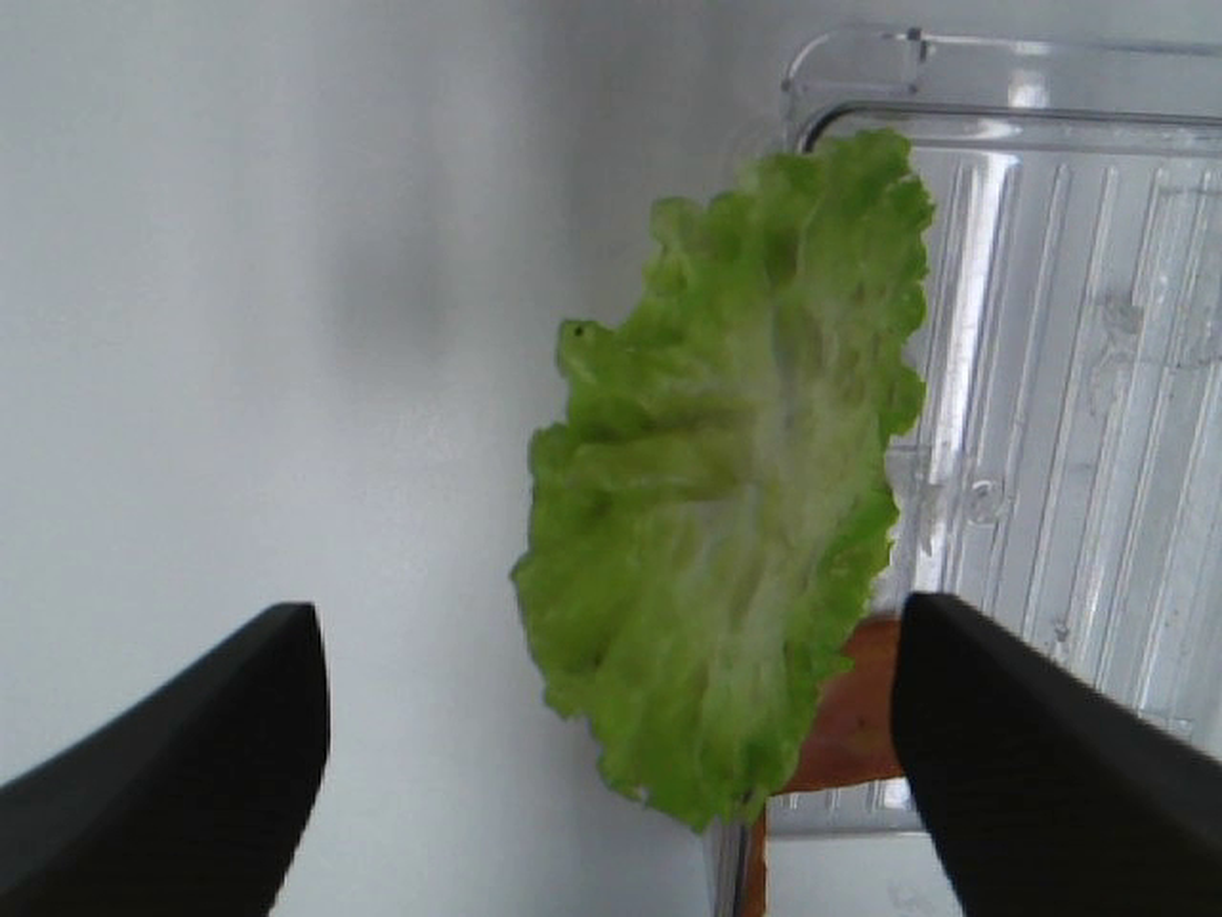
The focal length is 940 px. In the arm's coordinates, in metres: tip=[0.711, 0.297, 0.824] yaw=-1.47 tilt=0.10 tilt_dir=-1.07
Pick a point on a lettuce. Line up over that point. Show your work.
Lettuce: at (737, 480)
Where the gripper would land: (596, 609)
Gap right in the picture ≈ 0.023 m
Gap up in the picture ≈ 0.013 m
Picture right, in the arm's axes = (cos(yaw), sin(yaw)) = (cos(-1.47), sin(-1.47)) = (0.101, -0.995)
Picture up, in the arm's axes = (-sin(yaw), cos(yaw)) = (0.995, 0.101)
Move = gap right × picture right + gap up × picture up = 0.023 × (0.101, -0.995) + 0.013 × (0.995, 0.101) = (0.015, -0.022) m
Goal = tip + move = (0.711, 0.297) + (0.015, -0.022) = (0.726, 0.275) m
Length of the move = √(0.015² + (-0.022)²) = 0.027 m
Already lined up (within 0.02 m)? 0.027 ≥ 0.02, so no
